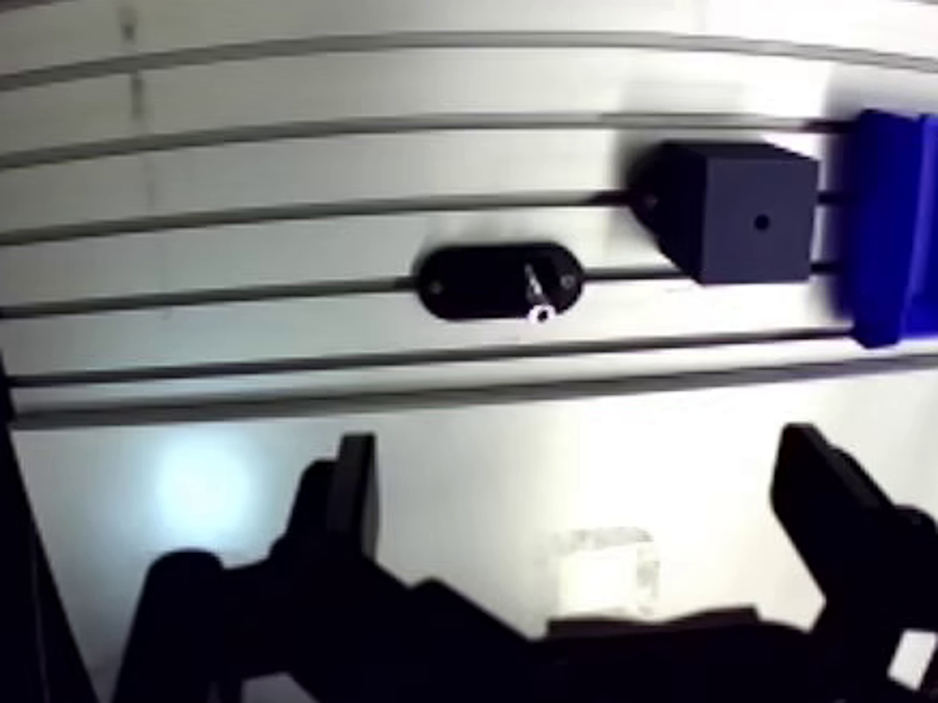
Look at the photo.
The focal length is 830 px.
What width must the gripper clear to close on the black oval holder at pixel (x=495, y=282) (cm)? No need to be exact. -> 5 cm
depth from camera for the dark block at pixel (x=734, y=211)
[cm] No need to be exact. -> 44 cm
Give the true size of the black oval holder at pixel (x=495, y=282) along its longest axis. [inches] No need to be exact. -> 4 in
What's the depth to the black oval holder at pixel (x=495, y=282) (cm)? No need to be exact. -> 50 cm
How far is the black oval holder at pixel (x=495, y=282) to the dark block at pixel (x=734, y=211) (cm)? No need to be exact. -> 15 cm
